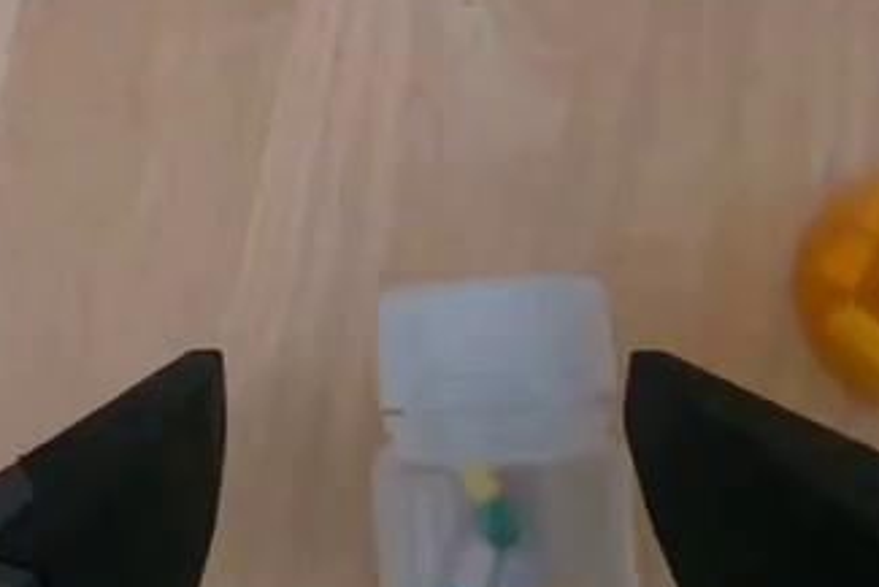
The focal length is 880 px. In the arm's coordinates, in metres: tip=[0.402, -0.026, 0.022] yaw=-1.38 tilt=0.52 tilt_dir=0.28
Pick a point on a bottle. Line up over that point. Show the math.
Bottle: pixel (501, 477)
Where the gripper would land: (418, 398)
Error right in the picture ~ 0.012 m
Error up in the picture ~ -0.011 m
Picture right, in the arm's axes = (cos(yaw), sin(yaw)) = (cos(-1.38), sin(-1.38)) = (0.190, -0.982)
Picture up, in the arm's axes = (-sin(yaw), cos(yaw)) = (0.982, 0.190)
Move = error right * picture right + error up * picture up = 0.012 * (0.190, -0.982) + (-0.011) * (0.982, 0.190) = (-0.009, -0.014) m
New position = tip + move = (0.402, -0.026) + (-0.009, -0.014) = (0.393, -0.040) m
Length of the move = sqrt((-0.009)**2 + (-0.014)**2) = 0.017 m
Lined up before the move (within 0.02 m)? 0.017 < 0.02, so yes
